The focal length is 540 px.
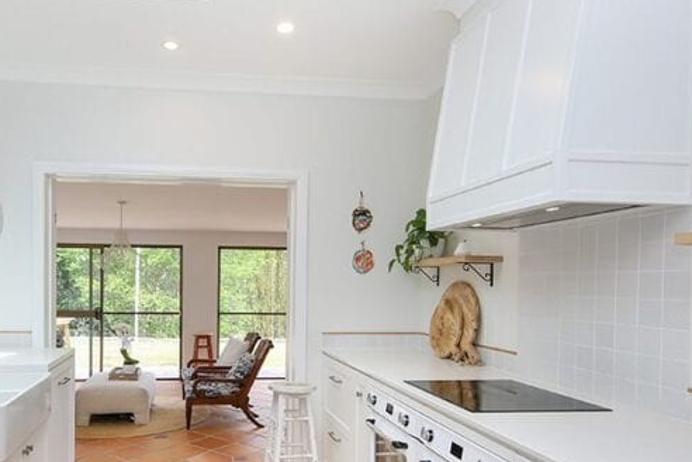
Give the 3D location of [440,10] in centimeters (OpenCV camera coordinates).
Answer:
(38, -98, 268)

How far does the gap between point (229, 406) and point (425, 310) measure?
8.33 ft

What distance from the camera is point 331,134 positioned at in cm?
345

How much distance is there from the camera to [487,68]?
2279 millimetres

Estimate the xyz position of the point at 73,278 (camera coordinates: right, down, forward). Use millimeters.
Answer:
(-4216, 722, 7566)

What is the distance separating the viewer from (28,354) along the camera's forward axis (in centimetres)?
253

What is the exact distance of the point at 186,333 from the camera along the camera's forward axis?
25.9 ft

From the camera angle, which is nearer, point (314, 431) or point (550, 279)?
point (550, 279)

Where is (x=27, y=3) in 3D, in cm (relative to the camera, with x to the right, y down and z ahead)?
(-145, -102, 229)

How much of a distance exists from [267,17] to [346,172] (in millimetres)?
1132

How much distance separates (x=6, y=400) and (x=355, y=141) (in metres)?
2.48

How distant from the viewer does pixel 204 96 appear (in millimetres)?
3202

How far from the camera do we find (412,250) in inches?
132

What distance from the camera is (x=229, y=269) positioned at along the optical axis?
8.34 m

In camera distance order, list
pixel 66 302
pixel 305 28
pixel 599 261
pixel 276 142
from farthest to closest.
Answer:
pixel 66 302, pixel 276 142, pixel 305 28, pixel 599 261

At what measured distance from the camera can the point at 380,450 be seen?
242 centimetres

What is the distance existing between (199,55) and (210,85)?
28cm

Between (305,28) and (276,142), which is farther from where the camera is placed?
(276,142)

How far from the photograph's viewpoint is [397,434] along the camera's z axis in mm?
2179

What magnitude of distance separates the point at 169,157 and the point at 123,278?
5.41 meters

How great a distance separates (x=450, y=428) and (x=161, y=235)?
7.02m

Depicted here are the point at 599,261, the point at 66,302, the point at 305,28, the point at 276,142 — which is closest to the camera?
the point at 599,261

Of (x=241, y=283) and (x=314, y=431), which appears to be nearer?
(x=314, y=431)
